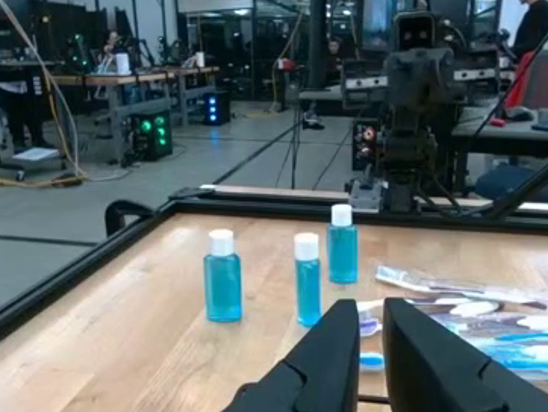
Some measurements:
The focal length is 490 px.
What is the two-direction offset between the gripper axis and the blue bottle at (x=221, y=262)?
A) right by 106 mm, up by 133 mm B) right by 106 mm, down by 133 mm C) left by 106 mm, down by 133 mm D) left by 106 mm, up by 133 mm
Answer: C)
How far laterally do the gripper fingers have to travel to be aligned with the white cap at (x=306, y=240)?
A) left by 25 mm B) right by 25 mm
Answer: A)
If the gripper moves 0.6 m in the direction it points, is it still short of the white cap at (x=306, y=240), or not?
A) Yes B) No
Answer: B)
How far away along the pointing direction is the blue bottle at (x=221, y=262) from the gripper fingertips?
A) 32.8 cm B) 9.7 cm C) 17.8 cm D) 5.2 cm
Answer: A)
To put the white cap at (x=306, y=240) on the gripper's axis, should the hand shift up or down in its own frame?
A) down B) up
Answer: A)
